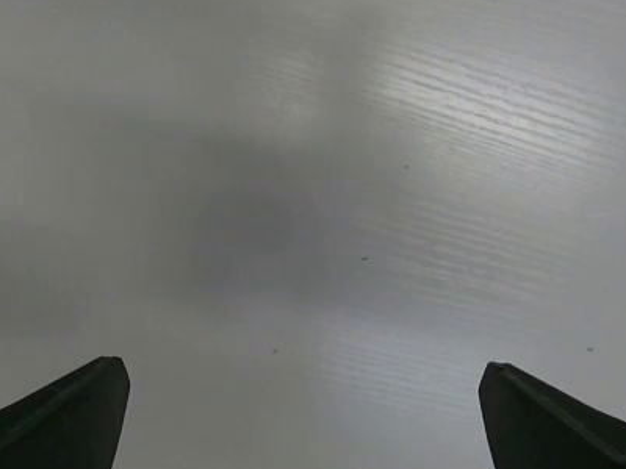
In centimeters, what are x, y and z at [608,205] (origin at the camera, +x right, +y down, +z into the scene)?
(13.9, -1.3, 29.1)

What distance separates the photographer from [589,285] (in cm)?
30.0

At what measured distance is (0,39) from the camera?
28.6 cm

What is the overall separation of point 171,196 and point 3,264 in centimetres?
9.7

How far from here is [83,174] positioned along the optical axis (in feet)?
0.982

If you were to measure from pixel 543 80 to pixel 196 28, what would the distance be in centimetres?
15.6

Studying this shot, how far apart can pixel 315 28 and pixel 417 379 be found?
0.178 metres

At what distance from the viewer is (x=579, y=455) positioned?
93mm

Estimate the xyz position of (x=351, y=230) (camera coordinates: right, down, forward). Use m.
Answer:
(0.018, -0.001, 0.300)

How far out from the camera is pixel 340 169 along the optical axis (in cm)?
29.3

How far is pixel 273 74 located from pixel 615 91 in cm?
15.3

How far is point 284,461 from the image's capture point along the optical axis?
0.334m

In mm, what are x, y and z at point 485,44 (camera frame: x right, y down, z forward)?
(75, -82, 276)

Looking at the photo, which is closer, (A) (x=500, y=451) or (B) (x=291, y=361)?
(A) (x=500, y=451)

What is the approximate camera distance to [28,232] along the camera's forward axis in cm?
30.8

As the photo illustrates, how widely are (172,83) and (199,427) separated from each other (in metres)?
0.180

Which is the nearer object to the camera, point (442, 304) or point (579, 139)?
point (579, 139)

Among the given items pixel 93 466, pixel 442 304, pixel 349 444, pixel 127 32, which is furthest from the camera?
pixel 349 444

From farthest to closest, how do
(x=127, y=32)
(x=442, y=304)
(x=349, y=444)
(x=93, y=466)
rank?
(x=349, y=444)
(x=442, y=304)
(x=127, y=32)
(x=93, y=466)

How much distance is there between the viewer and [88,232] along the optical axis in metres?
0.306

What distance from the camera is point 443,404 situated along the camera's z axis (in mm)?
320

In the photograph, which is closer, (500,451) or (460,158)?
(500,451)

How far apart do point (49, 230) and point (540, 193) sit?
24.0 centimetres
